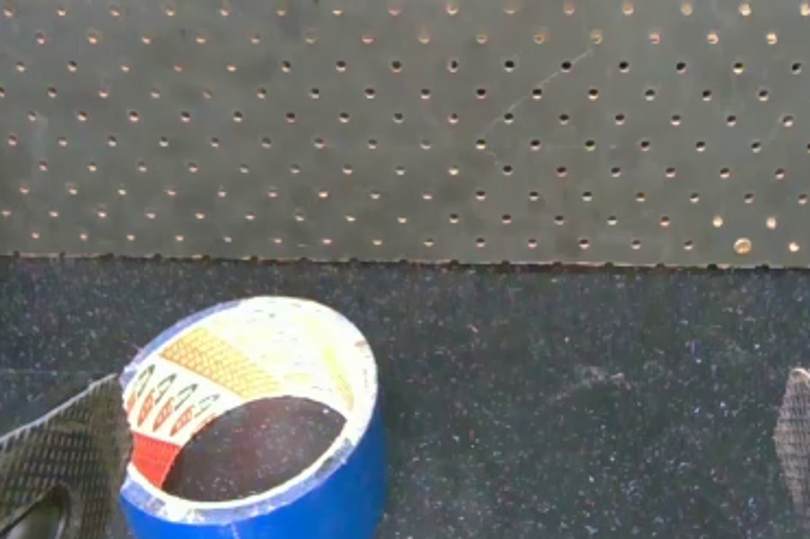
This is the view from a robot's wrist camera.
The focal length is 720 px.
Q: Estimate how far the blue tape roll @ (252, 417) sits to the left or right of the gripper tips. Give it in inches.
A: Left: 3.3 in.
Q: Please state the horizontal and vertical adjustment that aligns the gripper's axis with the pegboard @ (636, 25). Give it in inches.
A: Right: 3.0 in, then down: 0.8 in.
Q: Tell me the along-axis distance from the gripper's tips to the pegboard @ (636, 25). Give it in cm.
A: 23.5 cm.
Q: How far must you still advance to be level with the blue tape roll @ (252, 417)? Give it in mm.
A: 127 mm.
